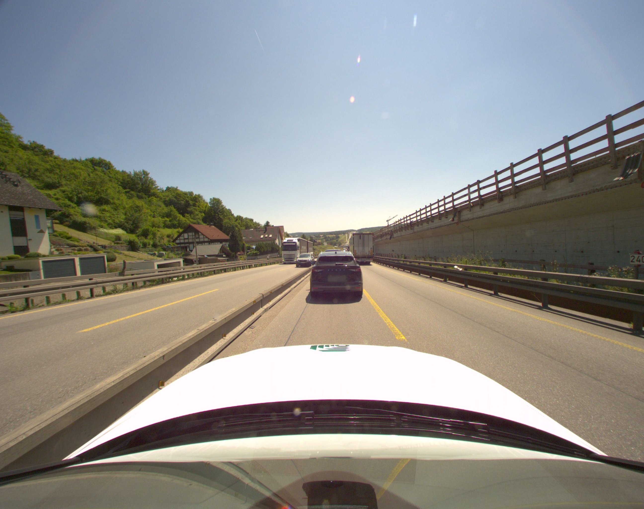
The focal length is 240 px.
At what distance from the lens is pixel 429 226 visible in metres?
22.6

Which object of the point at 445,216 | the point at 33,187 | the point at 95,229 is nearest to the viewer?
the point at 445,216

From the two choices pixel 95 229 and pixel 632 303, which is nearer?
pixel 632 303

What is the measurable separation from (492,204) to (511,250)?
9.03 ft

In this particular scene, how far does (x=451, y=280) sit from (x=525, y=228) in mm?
4452

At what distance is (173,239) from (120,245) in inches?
601

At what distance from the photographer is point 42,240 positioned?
28.9 metres

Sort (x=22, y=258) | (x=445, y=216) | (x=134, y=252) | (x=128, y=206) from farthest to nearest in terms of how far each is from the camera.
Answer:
(x=128, y=206), (x=134, y=252), (x=22, y=258), (x=445, y=216)

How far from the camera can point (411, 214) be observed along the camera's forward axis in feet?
88.5

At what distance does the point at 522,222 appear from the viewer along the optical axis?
498 inches

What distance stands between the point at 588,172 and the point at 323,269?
32.1 ft

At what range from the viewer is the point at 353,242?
30000 millimetres

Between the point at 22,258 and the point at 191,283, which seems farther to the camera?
the point at 22,258

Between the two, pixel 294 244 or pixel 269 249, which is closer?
pixel 294 244

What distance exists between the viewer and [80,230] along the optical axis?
153 feet

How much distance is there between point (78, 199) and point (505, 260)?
78837 mm

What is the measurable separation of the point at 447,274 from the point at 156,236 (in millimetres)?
70288

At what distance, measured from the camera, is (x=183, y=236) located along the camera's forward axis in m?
59.0

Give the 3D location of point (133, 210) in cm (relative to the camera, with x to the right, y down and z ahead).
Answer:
(-5021, -1081, 6273)

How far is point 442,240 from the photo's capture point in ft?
73.1

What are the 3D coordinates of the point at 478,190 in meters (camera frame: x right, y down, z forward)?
(9.13, -3.74, 14.52)

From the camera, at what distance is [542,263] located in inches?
392

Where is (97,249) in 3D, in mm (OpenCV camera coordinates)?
(-32694, -545, 34368)
